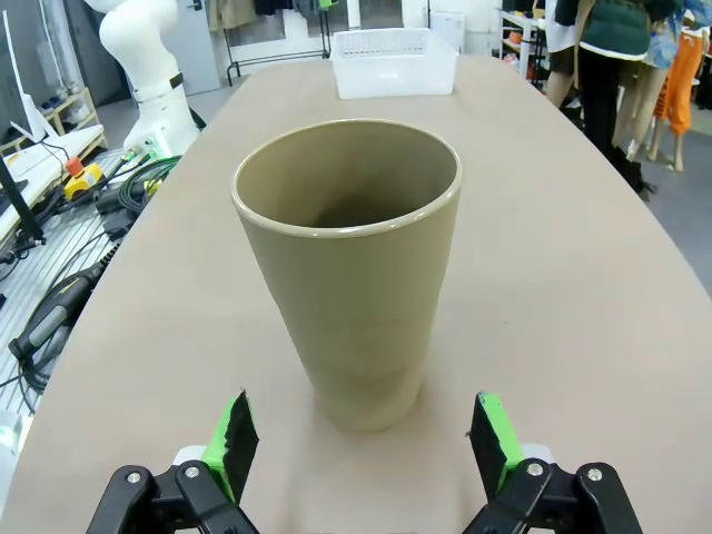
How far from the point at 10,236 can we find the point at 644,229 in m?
1.114

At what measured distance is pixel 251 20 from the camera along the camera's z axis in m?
3.109

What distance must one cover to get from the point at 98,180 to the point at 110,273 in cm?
56.7

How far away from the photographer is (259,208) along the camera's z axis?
16.0cm

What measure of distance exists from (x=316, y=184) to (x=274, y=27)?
12.982 ft

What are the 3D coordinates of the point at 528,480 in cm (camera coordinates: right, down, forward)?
(4.1, 4.8, 8.3)

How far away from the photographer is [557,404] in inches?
9.12

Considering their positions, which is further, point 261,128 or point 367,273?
point 261,128

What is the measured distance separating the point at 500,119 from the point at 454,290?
36.7 cm

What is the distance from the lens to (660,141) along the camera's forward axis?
7.359ft

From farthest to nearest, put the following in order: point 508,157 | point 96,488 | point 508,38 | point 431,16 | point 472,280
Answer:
1. point 431,16
2. point 508,38
3. point 508,157
4. point 472,280
5. point 96,488

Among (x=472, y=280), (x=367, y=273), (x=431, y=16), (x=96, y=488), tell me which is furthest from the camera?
(x=431, y=16)

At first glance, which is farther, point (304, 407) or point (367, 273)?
point (304, 407)

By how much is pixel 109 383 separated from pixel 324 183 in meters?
0.230

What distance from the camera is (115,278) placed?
351mm

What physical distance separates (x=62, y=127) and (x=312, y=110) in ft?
9.827

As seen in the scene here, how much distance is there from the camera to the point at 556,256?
1.075 feet

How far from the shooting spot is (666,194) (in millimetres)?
1834

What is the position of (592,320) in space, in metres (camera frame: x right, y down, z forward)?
(0.181, 0.030, 0.275)

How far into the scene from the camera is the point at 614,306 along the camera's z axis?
0.927 feet

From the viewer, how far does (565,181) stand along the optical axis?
1.358ft

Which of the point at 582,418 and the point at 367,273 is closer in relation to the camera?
the point at 367,273

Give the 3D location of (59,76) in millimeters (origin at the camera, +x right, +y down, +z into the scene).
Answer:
(-2394, -1650, 2302)
